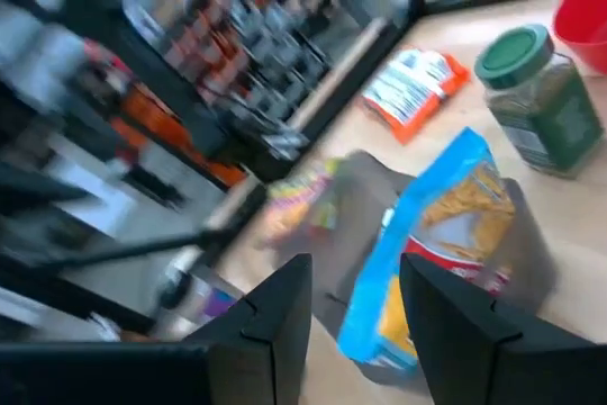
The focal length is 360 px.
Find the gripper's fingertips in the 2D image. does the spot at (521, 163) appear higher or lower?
higher
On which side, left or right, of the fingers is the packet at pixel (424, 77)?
right
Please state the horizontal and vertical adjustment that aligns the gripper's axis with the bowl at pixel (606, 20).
24.1 cm right, then 9.6 cm up
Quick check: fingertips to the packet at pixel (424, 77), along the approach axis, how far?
38.1 cm
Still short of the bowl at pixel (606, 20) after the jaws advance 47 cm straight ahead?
no
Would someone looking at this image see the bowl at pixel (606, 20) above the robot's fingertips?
yes
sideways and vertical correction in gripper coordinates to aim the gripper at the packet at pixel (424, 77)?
11.8 cm right, then 4.6 cm up
